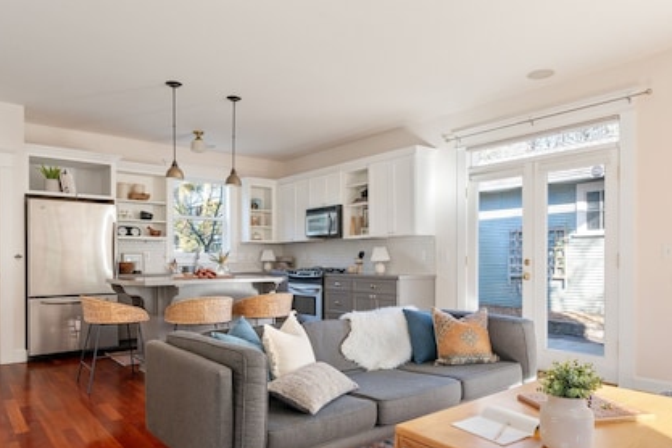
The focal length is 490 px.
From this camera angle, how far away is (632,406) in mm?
2197

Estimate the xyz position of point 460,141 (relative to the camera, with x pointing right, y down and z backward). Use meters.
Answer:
(1.37, -0.90, -5.43)

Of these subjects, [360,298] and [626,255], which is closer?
[626,255]

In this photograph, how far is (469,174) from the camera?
17.5 ft

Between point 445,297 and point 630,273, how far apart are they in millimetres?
1976

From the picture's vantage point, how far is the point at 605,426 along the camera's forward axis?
1984mm

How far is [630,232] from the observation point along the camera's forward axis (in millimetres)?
4013

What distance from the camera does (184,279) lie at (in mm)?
4640

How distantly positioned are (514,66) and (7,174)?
5.14m

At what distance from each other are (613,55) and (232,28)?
2.99 metres

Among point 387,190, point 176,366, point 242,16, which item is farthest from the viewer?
point 387,190

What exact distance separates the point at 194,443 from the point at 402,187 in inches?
161

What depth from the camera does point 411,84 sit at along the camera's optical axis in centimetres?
472

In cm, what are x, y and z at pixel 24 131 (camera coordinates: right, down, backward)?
(-357, -105, -580)

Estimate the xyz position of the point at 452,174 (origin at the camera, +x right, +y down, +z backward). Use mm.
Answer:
(1307, -538, -5523)

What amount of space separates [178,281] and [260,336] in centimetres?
189

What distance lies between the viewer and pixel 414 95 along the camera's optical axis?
504cm

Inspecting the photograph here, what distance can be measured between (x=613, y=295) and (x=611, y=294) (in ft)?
0.06

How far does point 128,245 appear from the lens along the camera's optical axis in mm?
6607

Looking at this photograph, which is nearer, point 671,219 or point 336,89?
point 671,219

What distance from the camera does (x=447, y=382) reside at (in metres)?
2.83

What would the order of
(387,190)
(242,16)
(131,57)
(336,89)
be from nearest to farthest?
1. (242,16)
2. (131,57)
3. (336,89)
4. (387,190)

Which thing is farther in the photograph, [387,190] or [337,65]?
[387,190]
